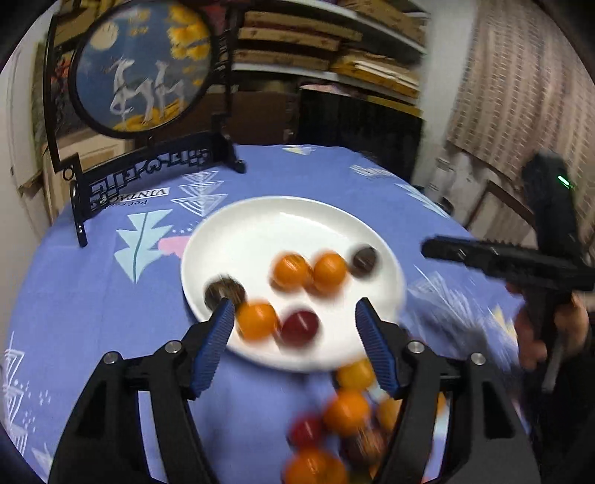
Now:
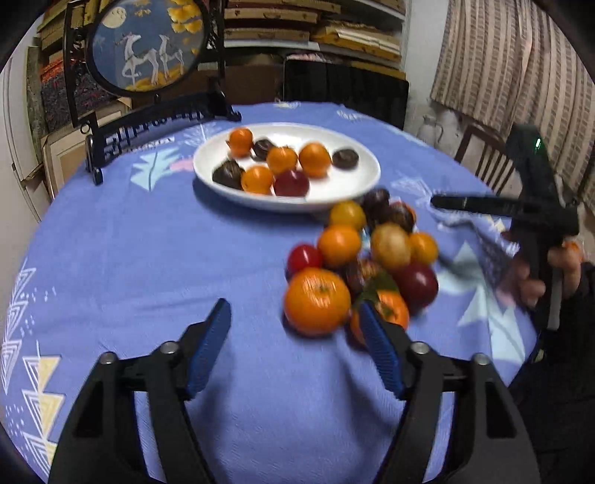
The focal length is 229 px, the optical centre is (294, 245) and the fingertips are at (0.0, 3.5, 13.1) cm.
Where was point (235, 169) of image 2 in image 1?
[232, 295]
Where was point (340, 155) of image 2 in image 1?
[357, 260]
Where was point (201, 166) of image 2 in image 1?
[191, 274]
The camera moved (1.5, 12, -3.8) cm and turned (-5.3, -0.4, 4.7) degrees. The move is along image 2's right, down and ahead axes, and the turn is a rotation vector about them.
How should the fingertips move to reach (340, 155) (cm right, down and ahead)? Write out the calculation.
Same point in image 1: (357, 260)
Lens distortion: too large to triangulate
Depth ≈ 31.6 cm
Right of the camera ≈ 6.7 cm
Down from the camera ≈ -13.3 cm
From the fingertips = (right, down, depth) - fingertips = (6.7, -13.3, 31.6) - (0.0, 3.5, 13.1) = (6.7, -16.8, 18.5) cm
Would the fingertips close on that exact spot? no
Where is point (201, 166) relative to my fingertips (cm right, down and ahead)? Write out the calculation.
Same point in image 1: (191, 274)
Lens distortion: too large to triangulate
Depth ≈ 26.8 cm
Right of the camera ≈ -12.1 cm
Down from the camera ≈ -10.2 cm
From the fingertips = (right, down, depth) - fingertips = (-12.1, -10.2, 26.8) - (0.0, 3.5, 13.1) = (-12.1, -13.7, 13.7) cm
Would the fingertips close on that exact spot? no
